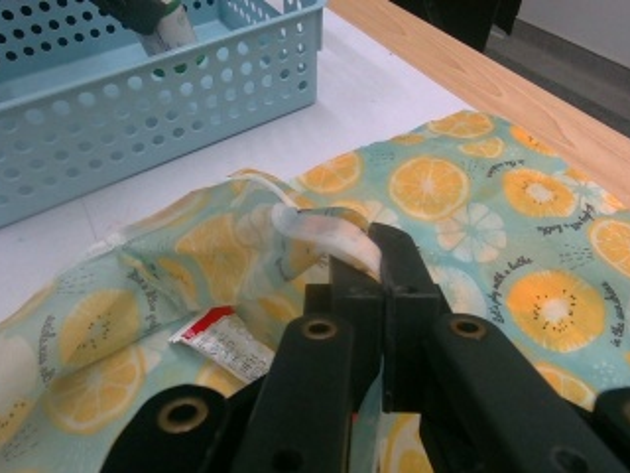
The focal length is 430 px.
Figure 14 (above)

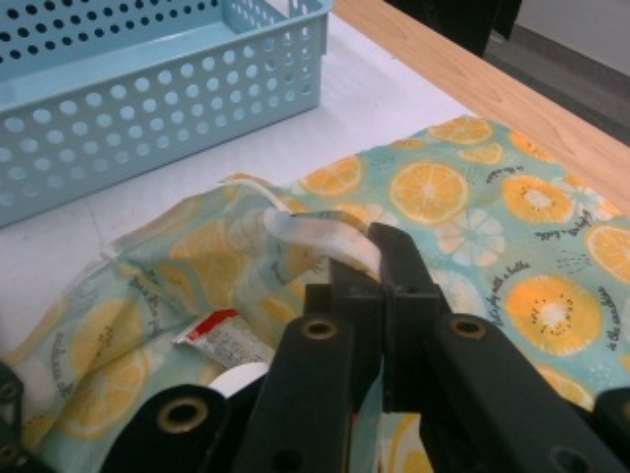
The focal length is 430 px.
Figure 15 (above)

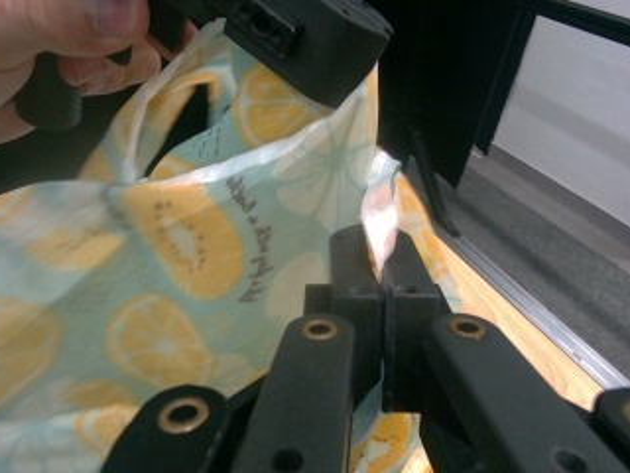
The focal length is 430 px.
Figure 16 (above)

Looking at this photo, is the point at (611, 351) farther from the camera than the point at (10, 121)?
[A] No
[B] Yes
[B]
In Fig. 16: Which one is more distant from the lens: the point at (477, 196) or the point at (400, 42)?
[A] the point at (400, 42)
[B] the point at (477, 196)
[B]
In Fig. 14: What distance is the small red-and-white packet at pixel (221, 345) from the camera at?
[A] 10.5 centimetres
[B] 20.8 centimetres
[B]
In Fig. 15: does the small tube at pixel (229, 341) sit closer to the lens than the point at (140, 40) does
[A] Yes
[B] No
[A]
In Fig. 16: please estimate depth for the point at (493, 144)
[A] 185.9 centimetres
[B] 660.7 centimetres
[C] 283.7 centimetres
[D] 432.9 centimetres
[A]
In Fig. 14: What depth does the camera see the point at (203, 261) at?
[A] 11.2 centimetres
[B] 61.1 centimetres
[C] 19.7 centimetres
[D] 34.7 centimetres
[C]
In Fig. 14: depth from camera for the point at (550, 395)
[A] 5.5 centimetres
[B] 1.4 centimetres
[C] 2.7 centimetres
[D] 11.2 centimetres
[A]
